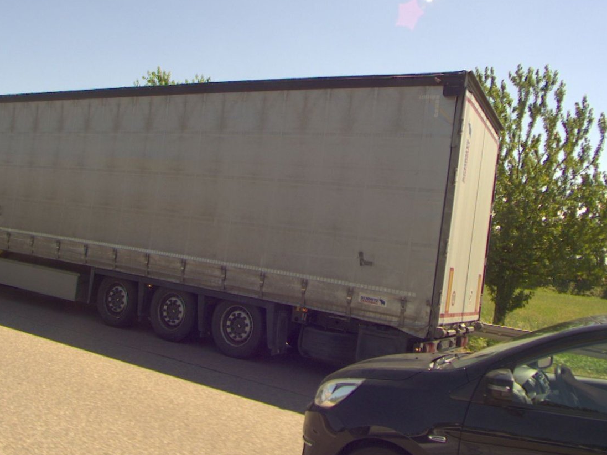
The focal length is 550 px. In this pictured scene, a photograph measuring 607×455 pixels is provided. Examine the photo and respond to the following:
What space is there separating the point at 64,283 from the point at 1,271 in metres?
2.87

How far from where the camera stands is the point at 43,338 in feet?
24.8

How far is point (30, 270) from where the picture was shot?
1050 cm

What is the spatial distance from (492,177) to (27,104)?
30.0 ft

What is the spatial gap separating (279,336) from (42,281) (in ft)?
17.4

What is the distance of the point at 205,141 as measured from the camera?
28.2ft

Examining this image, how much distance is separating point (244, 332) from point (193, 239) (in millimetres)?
1689

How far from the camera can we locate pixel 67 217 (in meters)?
10.1

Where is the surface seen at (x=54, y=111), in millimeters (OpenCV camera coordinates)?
(-4826, -2155, 10536)

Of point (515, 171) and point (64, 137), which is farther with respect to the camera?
point (64, 137)

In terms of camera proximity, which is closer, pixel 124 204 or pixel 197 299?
pixel 197 299

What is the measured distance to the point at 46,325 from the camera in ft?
28.2

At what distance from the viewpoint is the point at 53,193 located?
10315 mm

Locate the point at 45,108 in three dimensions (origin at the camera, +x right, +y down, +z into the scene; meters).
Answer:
(-5.05, -2.24, 10.65)

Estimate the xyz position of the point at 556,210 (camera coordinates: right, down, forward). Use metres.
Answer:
(7.42, -0.47, 16.38)

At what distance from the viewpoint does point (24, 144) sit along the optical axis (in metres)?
11.0

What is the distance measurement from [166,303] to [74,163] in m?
3.38

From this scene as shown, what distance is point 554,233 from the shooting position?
1592 centimetres

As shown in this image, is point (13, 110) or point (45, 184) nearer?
point (45, 184)

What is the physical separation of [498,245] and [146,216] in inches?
221

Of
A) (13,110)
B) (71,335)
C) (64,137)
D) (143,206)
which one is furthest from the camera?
(13,110)

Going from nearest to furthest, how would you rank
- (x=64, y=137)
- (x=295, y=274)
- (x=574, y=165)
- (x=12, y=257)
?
(x=295, y=274) < (x=64, y=137) < (x=12, y=257) < (x=574, y=165)

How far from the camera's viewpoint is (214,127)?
854cm
